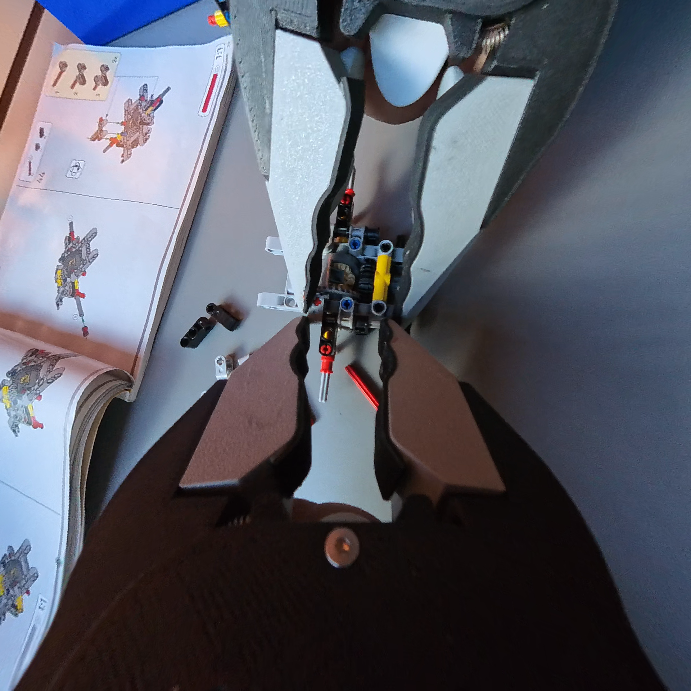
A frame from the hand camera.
> I wonder if the spot at pixel [444, 581] is further away from the camera than the spot at pixel [195, 199].
1: No 2: Yes
1
> Distance of the spot at pixel [62, 293] relative to the spot at pixel [444, 581]?
1: 12.0 in 2: 7.9 in
1
> Which object lies further away from the lens, the spot at pixel [62, 293] or the spot at pixel [573, 669]?
1: the spot at pixel [62, 293] 2: the spot at pixel [573, 669]
1
> What's the z-distance of the spot at pixel [609, 500] from the camera?
1: 3.5 in 2: 5.2 in
2
> how far away is the spot at pixel [573, 669] from the spot at pixel [195, 199]
1: 10.4 in 2: 6.0 in
1
> What's the camera's distance to the spot at pixel [248, 654]?
1: 2.9 in 2: 1.5 in
2
